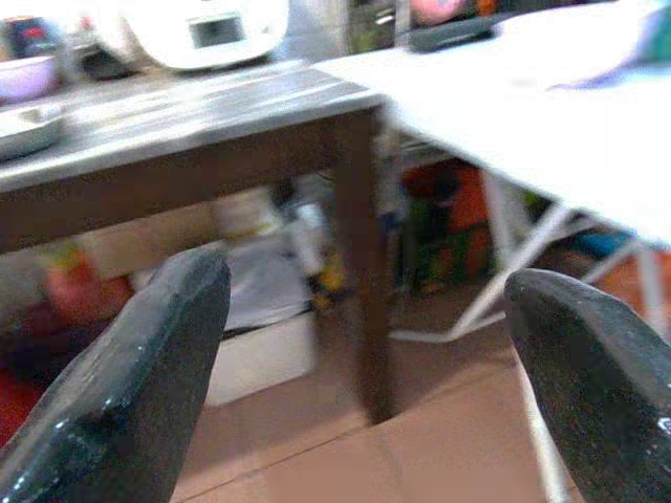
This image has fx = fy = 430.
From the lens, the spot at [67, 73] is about 90.6 cm away.
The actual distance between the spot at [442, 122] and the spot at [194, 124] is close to 29.8 cm.
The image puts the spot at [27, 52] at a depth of 87.1 cm.
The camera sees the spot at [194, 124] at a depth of 52.2 cm.
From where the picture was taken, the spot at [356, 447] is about 87.5 cm away.
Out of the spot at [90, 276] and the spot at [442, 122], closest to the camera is the spot at [442, 122].
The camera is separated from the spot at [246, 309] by 89.8 cm.
